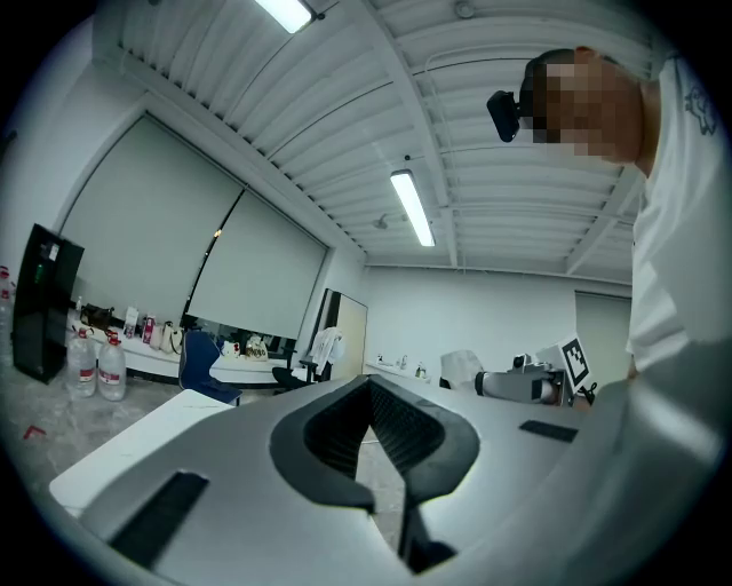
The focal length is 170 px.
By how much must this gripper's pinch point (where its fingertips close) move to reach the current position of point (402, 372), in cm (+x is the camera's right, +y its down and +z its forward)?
(56.6, 127.4, 253.8)

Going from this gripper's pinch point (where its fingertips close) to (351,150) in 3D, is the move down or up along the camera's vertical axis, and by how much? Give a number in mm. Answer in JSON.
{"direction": "up", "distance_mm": 1568}

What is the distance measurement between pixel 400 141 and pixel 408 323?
9.185 feet

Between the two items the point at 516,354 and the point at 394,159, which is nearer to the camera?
the point at 394,159

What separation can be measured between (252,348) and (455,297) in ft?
11.310

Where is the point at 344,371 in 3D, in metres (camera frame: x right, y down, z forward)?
(-0.390, 1.414, 2.882)

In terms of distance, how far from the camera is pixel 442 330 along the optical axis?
286.1cm

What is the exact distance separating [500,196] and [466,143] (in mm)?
776

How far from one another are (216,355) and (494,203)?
329.7 centimetres

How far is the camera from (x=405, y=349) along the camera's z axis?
119.79 inches

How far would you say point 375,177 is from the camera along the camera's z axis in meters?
1.874

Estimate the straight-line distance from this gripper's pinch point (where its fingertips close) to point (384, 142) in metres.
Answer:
1.995

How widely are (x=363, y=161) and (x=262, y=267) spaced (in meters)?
1.960

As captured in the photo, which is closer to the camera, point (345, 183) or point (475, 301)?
point (345, 183)

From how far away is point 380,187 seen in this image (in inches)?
78.70

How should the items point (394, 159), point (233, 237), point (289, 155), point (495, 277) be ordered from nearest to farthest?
point (394, 159) → point (289, 155) → point (233, 237) → point (495, 277)

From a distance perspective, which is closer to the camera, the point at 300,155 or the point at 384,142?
the point at 384,142

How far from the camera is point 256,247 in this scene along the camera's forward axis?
221.1cm

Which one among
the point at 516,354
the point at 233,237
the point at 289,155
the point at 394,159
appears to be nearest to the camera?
the point at 394,159

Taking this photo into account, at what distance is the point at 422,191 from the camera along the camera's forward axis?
1.885 metres

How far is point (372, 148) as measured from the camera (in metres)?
1.483

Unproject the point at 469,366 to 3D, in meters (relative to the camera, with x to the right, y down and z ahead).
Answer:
(0.107, 0.079, 0.157)

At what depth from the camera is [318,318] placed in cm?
295.4

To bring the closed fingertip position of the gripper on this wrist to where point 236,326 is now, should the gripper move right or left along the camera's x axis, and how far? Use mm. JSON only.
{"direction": "left", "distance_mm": 1809}

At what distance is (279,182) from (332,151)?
0.954 m

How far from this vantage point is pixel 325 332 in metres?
2.465

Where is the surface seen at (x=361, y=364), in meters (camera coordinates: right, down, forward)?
(-0.098, 1.466, 3.309)
